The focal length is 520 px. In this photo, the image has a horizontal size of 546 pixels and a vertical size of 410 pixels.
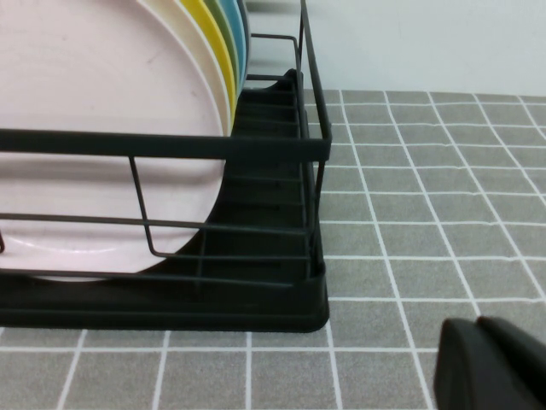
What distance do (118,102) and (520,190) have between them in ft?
1.13

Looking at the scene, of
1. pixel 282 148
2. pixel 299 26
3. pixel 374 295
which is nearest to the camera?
pixel 282 148

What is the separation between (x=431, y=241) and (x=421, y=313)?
7.5 cm

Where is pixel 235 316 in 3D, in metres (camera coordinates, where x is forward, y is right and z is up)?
(0.316, -0.022, -0.061)

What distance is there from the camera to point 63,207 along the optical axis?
0.32m

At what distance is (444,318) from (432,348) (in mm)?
27

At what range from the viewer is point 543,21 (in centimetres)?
54.5

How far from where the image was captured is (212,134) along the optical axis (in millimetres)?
301

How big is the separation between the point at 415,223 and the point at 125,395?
25.0 centimetres

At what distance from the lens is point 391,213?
422 mm

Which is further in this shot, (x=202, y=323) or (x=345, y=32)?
(x=345, y=32)

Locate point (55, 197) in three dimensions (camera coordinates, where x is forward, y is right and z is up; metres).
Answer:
(0.320, -0.133, 0.011)

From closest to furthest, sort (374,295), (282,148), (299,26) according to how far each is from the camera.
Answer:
(282,148)
(374,295)
(299,26)

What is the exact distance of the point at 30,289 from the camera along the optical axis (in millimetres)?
321

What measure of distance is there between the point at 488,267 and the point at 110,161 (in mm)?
272

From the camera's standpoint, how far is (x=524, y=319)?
0.34 metres

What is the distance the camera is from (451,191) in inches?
17.70

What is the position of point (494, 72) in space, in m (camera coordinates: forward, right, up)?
(0.579, 0.247, 0.160)

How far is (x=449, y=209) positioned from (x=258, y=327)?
0.667ft

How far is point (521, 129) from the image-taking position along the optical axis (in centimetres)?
53.8

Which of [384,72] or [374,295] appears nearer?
[374,295]

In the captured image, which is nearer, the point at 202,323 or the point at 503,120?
the point at 202,323

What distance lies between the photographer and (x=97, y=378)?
11.51 inches
